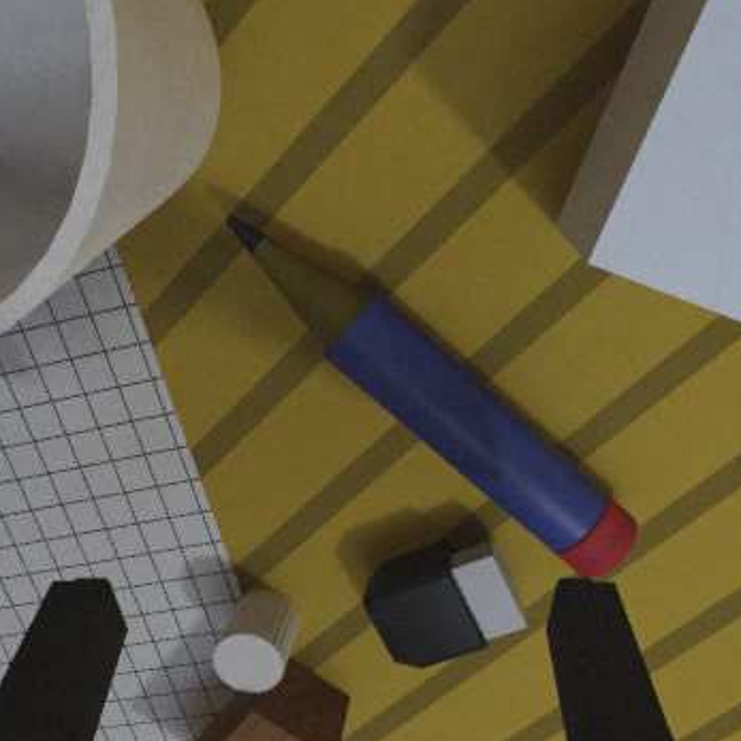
| sideways move to the marker | Right by 0.023 m. |
| the marker z distance from camera | 0.162 m. |
| the plug left-right relation to gripper | Right. |
